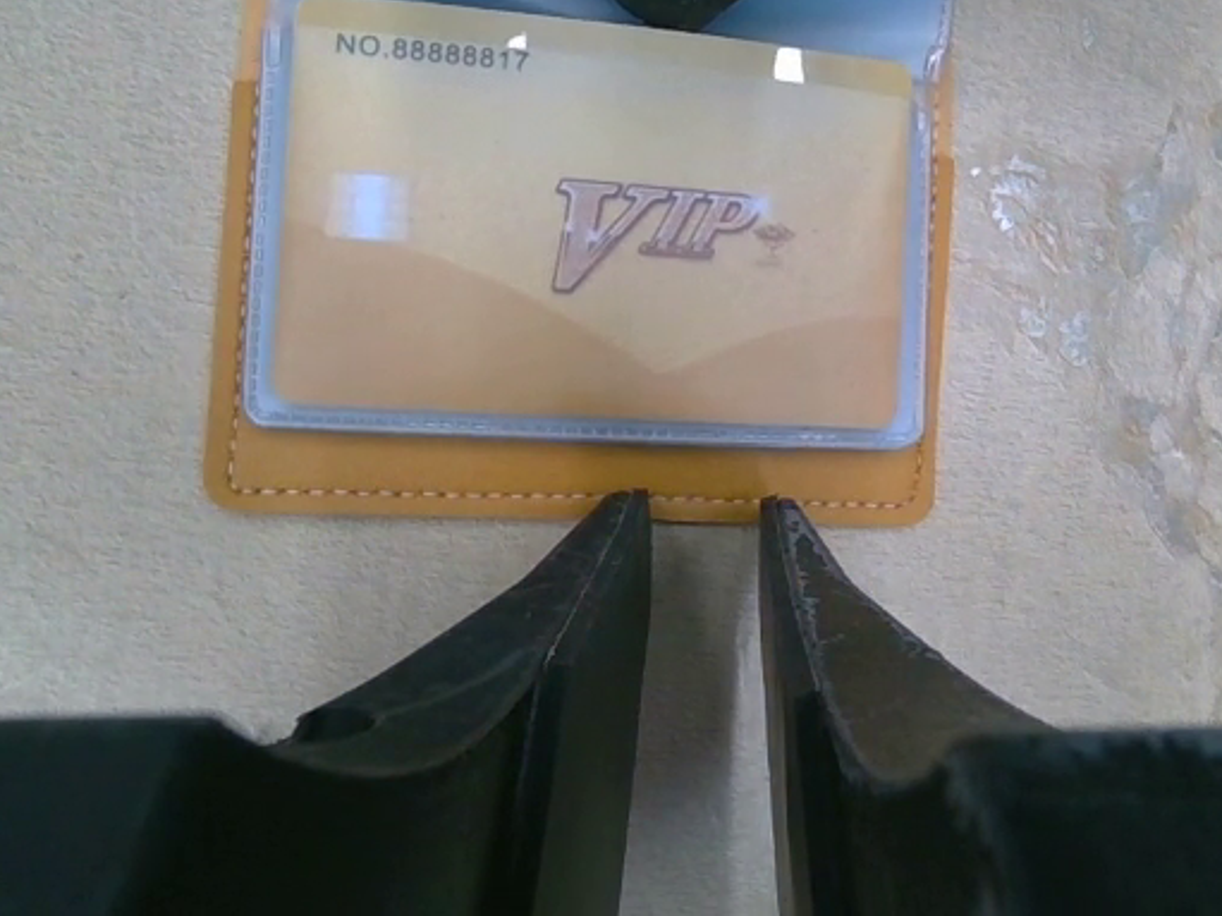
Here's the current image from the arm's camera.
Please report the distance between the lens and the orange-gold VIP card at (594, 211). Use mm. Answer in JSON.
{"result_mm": 141}
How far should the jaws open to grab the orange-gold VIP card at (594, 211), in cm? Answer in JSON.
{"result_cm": 5.7}
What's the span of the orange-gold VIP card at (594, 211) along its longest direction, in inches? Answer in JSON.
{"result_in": 3.6}
